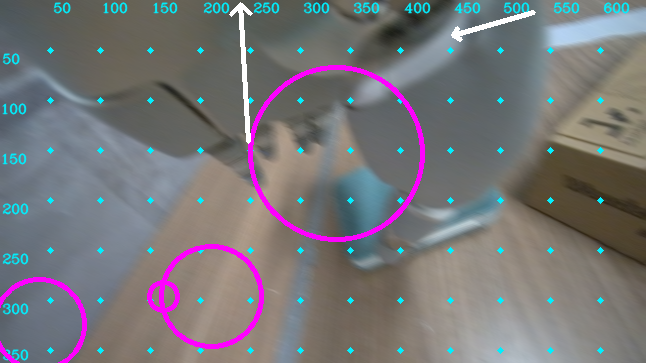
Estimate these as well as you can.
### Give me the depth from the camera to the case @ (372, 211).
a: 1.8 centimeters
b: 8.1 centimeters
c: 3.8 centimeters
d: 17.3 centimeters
d

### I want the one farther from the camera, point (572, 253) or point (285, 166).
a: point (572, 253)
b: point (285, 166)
b

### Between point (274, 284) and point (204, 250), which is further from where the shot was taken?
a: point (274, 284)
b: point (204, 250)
b

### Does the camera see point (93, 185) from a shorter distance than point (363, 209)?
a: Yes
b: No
b

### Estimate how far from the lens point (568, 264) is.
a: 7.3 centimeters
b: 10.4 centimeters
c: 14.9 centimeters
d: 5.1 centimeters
c

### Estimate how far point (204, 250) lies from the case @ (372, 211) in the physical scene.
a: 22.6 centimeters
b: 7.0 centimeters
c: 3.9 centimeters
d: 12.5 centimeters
a

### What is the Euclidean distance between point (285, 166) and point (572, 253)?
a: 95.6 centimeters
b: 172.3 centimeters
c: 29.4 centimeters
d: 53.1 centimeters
c

